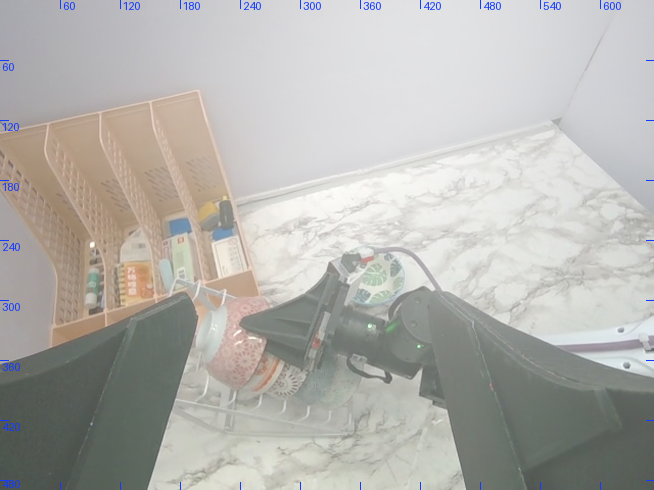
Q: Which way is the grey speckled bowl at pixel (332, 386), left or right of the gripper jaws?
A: right
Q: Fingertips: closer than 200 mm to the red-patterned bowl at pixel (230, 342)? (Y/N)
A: N
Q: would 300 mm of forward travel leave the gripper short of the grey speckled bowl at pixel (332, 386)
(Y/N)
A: N
